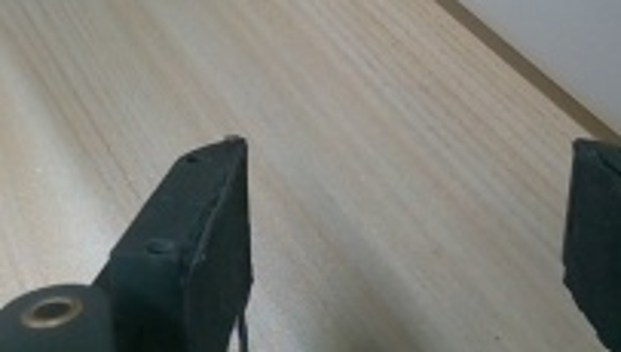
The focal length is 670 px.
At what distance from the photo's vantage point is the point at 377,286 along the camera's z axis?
0.435 feet

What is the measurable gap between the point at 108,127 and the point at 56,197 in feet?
0.067

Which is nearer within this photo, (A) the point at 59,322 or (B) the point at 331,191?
(A) the point at 59,322

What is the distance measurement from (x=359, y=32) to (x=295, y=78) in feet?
0.064

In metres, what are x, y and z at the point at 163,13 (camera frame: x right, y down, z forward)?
(-0.038, -0.043, 0.176)

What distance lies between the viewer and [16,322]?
66 mm

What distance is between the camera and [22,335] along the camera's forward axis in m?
0.065

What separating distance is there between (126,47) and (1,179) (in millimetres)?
44

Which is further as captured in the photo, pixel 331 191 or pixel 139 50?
pixel 139 50

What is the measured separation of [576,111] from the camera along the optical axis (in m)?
0.140

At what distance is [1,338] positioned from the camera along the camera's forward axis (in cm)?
6.4

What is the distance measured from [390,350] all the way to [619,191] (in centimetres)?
6.0

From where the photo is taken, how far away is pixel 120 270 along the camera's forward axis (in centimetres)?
7.0

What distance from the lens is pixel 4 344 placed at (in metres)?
0.064

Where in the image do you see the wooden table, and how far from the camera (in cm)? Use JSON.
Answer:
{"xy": [10, 53], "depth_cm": 18.0}

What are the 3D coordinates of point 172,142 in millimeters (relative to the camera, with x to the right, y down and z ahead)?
(-32, -8, 157)

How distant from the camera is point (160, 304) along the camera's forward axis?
2.74 inches

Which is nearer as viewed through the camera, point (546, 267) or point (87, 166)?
point (546, 267)
